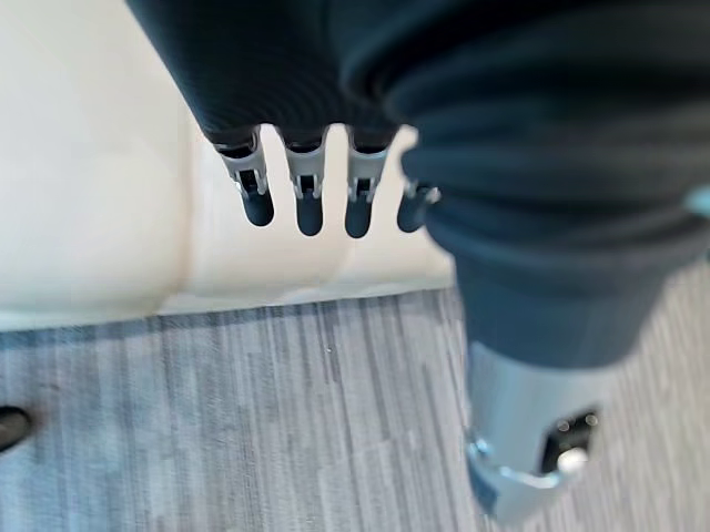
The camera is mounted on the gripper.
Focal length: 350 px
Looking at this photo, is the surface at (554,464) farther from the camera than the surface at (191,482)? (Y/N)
N.
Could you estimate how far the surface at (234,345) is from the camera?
Roughly 64.1 centimeters.
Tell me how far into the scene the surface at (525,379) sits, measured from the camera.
It's 5.7 centimeters away.
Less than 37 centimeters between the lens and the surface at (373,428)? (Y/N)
N.
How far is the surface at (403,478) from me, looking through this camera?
Roughly 82.6 centimeters.
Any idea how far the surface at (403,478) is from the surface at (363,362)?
That's roughly 29.4 centimeters.
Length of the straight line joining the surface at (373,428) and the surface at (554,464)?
Looks like 78.7 centimeters.
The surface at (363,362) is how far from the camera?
Close to 80.2 centimeters.
